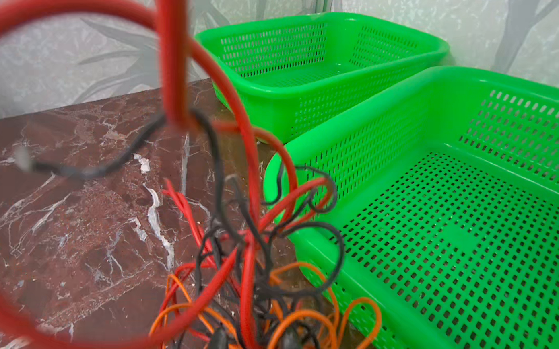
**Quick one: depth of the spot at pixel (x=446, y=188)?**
Approximately 355 mm

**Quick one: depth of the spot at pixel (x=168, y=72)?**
Approximately 51 mm

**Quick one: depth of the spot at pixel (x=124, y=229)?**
Approximately 271 mm

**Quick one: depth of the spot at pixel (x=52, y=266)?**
Approximately 233 mm

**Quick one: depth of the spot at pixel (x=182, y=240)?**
Approximately 269 mm

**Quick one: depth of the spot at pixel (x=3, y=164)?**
Approximately 328 mm

